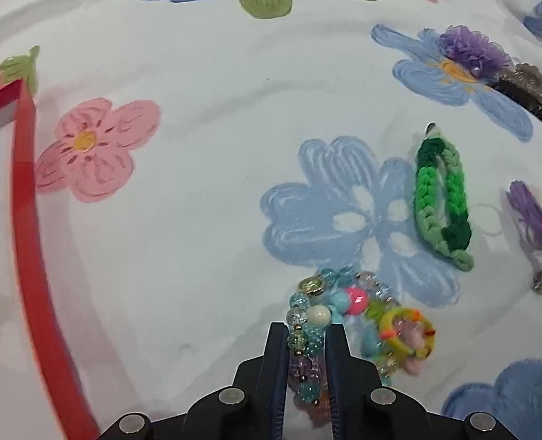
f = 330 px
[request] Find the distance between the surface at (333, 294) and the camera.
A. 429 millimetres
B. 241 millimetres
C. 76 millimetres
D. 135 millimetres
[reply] D
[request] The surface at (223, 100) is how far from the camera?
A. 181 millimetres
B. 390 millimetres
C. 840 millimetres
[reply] A
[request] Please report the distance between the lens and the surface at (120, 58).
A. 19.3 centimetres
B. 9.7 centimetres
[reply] A
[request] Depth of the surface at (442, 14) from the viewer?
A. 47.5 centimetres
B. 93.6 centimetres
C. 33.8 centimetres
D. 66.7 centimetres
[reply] C
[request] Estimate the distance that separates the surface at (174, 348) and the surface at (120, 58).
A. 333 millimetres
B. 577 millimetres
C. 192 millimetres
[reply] C
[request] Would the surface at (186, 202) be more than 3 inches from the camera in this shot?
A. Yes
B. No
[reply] A
